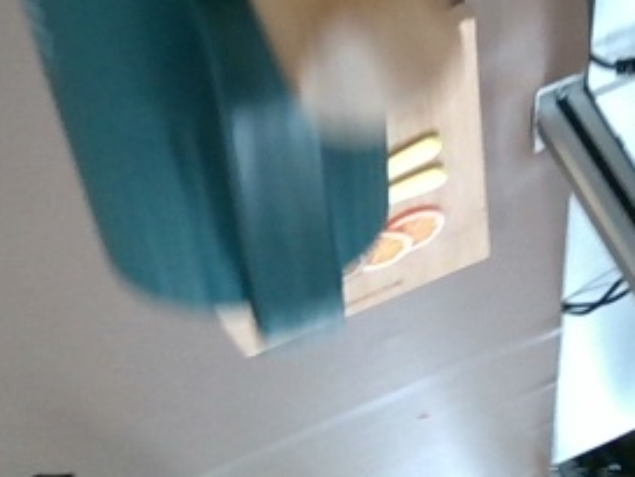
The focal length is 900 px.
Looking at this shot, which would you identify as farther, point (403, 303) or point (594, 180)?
point (403, 303)

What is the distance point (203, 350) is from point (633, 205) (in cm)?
40.2

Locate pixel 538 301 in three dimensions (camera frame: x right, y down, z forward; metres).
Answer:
(0.252, 0.071, 1.010)

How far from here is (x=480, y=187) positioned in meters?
0.725

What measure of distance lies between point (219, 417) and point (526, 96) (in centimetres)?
49.2

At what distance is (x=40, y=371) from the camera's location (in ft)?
2.465

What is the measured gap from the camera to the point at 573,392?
1.368 metres

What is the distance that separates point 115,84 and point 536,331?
3.302 ft

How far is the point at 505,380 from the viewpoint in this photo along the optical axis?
119.8 centimetres

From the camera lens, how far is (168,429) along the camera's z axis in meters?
0.935

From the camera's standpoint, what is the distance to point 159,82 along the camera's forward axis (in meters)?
0.133

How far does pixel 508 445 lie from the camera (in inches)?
58.15

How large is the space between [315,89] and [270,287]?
0.138ft

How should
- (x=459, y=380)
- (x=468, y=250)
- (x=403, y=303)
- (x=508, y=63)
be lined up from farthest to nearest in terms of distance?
(x=459, y=380), (x=403, y=303), (x=468, y=250), (x=508, y=63)

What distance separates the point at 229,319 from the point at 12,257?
0.709 feet

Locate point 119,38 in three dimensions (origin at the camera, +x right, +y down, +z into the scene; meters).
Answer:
(-0.028, -0.029, 0.131)

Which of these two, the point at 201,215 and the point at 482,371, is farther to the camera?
the point at 482,371

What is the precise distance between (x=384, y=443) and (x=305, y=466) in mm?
114

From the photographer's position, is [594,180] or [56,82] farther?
[594,180]

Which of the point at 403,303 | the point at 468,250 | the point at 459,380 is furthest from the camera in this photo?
the point at 459,380

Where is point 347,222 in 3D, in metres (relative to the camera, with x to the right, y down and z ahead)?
(0.005, -0.003, 0.148)

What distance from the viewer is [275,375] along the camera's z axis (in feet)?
3.023

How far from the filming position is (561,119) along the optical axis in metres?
0.655
